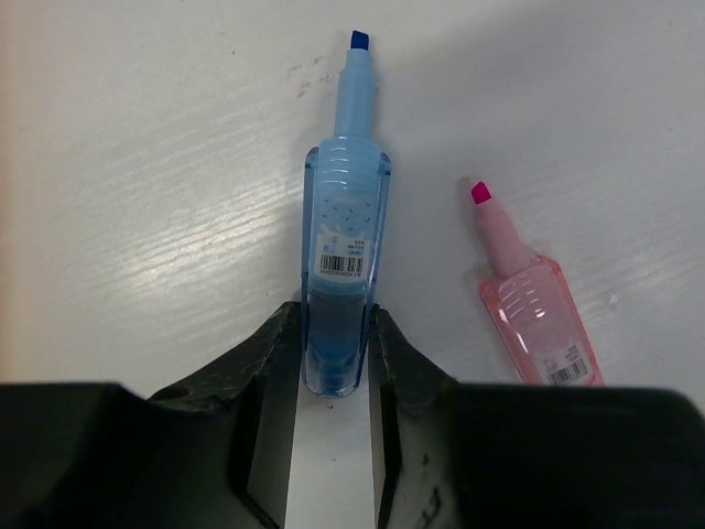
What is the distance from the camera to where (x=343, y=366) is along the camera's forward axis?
14.9 centimetres

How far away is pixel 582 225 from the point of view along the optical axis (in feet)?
0.479

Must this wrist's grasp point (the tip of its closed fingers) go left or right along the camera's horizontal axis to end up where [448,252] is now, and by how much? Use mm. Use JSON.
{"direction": "right", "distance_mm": 39}

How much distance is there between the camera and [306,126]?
0.138 metres

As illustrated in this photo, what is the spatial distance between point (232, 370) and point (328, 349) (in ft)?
0.198

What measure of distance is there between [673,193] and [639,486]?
0.495 feet

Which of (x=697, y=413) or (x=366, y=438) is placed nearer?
(x=697, y=413)

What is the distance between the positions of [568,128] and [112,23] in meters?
0.147

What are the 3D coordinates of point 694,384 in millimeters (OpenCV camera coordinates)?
(127, 43, 159)

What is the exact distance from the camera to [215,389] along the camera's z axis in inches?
3.04

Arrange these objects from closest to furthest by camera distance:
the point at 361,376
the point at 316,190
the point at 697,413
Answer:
the point at 697,413 < the point at 316,190 < the point at 361,376

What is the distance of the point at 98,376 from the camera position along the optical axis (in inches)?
6.09

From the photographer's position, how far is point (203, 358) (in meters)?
0.154

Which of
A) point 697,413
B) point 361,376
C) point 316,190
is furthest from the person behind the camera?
point 361,376

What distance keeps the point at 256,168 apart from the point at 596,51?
11.4cm

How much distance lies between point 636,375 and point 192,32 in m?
0.192

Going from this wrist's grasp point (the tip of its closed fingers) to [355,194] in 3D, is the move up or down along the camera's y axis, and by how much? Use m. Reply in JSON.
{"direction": "up", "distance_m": 0.039}

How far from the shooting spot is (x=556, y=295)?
139mm

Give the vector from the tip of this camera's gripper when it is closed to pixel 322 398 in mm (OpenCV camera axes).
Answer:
(-5, 31, 9)

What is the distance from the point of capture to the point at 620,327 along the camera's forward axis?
0.154 m

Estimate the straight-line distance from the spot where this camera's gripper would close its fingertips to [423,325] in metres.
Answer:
0.031

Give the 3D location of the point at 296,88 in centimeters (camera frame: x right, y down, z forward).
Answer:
(-1.8, -5.7, 13.6)

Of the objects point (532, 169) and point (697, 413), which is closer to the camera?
point (697, 413)

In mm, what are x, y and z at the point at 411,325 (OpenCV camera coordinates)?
(21, 20, 152)

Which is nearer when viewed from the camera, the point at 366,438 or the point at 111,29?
the point at 111,29

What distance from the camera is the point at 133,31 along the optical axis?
0.132 meters

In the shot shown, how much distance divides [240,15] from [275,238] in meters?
0.069
